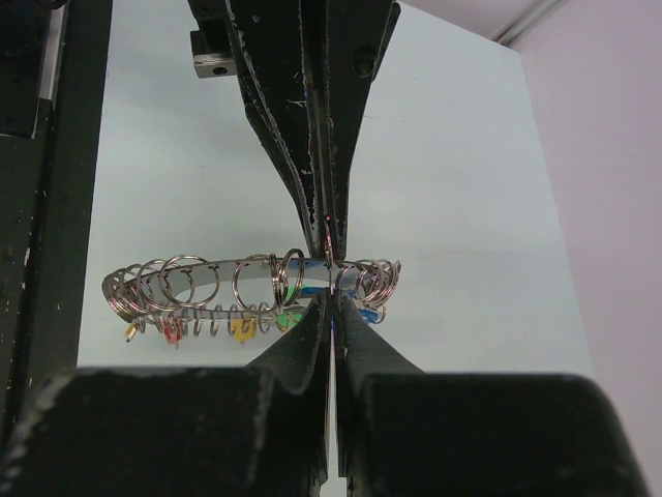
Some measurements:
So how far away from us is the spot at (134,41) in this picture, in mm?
437 mm
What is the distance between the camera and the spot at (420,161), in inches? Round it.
23 in
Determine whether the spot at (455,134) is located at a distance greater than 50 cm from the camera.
yes
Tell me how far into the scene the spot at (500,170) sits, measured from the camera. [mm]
663 mm
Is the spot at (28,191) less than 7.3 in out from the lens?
no
